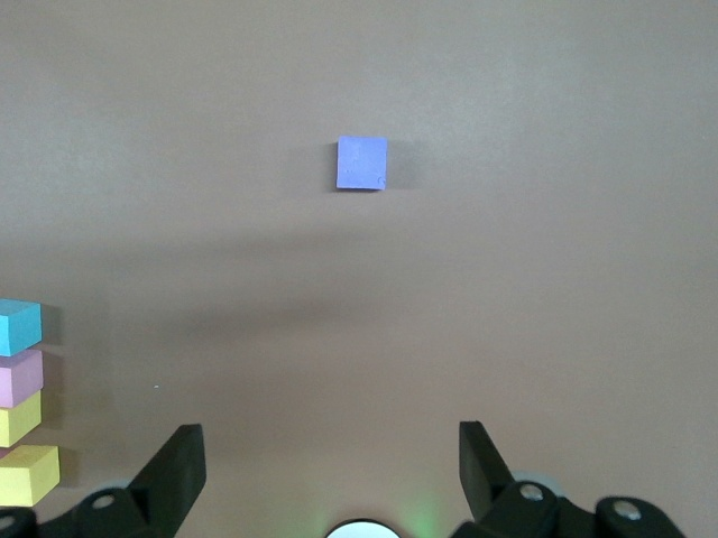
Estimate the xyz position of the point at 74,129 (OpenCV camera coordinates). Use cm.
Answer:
(-39.0, -19.2, 58.3)

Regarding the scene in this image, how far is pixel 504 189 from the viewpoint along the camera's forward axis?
23.25 inches

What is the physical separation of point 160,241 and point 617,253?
2.119ft

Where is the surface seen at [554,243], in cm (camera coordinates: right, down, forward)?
(27.0, -3.8, 60.5)

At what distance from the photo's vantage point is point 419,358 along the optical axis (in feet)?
2.13

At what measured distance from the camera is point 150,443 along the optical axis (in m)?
0.69

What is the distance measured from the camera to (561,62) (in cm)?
55.3

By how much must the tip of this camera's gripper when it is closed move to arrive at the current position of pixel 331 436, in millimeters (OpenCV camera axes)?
(-37, 201, 517)

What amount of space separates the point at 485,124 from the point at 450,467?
20.55 inches

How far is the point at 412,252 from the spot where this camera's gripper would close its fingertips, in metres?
0.47

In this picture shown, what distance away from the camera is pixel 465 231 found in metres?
0.60

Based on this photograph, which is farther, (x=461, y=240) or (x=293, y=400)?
(x=293, y=400)

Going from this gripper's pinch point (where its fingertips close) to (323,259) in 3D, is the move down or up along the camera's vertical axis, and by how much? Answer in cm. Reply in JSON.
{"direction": "up", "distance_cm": 7.6}

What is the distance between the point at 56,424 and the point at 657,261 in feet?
3.10

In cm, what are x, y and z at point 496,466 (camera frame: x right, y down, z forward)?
(3.7, 5.3, 11.7)

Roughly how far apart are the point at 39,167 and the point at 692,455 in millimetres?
1059

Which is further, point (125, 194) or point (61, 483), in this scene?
point (61, 483)

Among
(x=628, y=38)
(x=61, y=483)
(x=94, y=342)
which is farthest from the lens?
(x=61, y=483)

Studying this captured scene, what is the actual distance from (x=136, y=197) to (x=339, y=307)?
0.32 metres

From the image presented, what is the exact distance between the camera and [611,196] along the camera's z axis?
0.59 m

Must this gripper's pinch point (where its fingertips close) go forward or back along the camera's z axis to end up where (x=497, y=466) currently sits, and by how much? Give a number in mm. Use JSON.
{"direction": "back", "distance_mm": 46}

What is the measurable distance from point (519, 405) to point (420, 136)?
0.43 meters

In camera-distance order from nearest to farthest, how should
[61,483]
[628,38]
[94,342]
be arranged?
1. [628,38]
2. [94,342]
3. [61,483]

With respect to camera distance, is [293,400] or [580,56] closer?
[580,56]

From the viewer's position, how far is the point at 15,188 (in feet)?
1.98

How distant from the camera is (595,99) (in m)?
0.56

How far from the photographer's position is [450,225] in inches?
23.77
